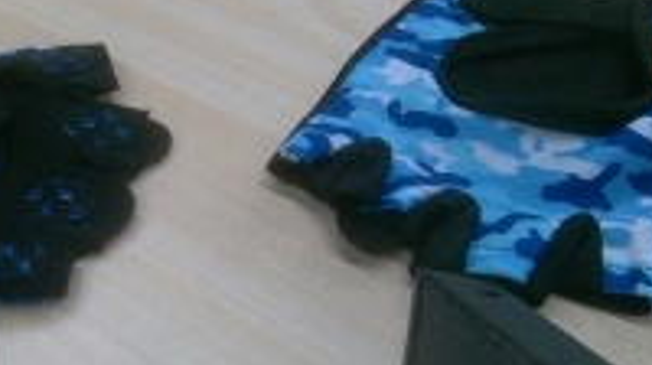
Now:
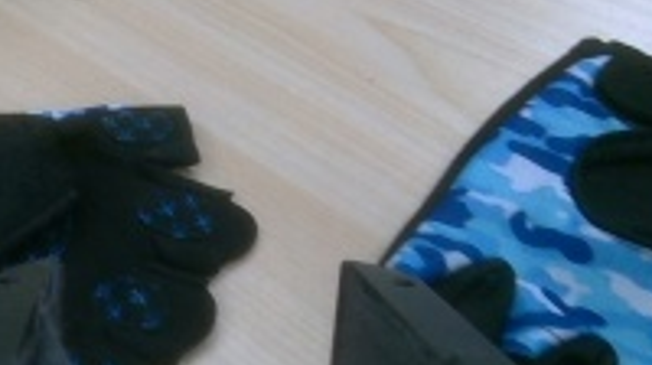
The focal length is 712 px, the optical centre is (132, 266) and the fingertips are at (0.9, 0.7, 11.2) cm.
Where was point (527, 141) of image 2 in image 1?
[402, 46]
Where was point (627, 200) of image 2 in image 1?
[486, 84]
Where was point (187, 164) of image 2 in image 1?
[108, 90]
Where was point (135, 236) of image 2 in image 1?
[61, 146]
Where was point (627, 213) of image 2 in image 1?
[486, 94]
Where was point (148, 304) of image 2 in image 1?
[74, 200]
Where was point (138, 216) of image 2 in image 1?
[64, 131]
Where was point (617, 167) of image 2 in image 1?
[479, 61]
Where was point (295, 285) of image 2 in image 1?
[206, 181]
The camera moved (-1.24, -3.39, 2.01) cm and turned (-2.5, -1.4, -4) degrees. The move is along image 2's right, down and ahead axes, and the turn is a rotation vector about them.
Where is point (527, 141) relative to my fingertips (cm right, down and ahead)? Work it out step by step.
Same point in image 1: (402, 46)
Lens distortion: small
With the camera's turn undone = (402, 46) rotated by (2.5, 1.4, 4) degrees = (442, 30)
Disparity in y = 30 − 141 = -111 px
Pixels from centre = 30 − 266 = -236 px
Depth = (focal length × move down − pixels from centre × move ahead) ÷ disparity = (712 × (-3.39) − (-236) × 2.01) ÷ (-111) = (-2413.68 − (-474.36)) ÷ (-111) = -1939.32 ÷ (-111) = 17.5 cm
Right of the camera = (x − centre x) × depth ÷ focal length = (527 − 132) × 17.5 ÷ 712 = 9.7 cm
Down from the camera = (y − centre y) × depth ÷ focal length = (141 − 266) × 17.5 ÷ 712 = -3.1 cm
From the fingertips = (right, down, depth) − fingertips = (9.7, -3.1, 17.5) − (0.9, 0.7, 11.2) = (8.8, -3.8, 6.3) cm
Between the fingers? no
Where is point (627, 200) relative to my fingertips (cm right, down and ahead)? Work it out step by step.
Same point in image 1: (486, 84)
Lens distortion: small
With the camera's turn undone = (486, 84) rotated by (2.5, 1.4, 4) degrees = (526, 74)
Disparity in y = 74 − 200 = -126 px
Pixels from centre = 74 − 266 = -192 px
Depth = (focal length × move down − pixels from centre × move ahead) ÷ disparity = (712 × (-3.39) − (-192) × 2.01) ÷ (-126) = (-2413.68 − (-385.92)) ÷ (-126) = -2027.76 ÷ (-126) = 16.1 cm
Right of the camera ≈ 11.4 cm
Down from the camera ≈ -1.5 cm
From the fingertips = (right, down, depth) − fingertips = (11.4, -1.5, 16.1) − (0.9, 0.7, 11.2) = (10.5, -2.2, 4.9) cm
Between the fingers? no
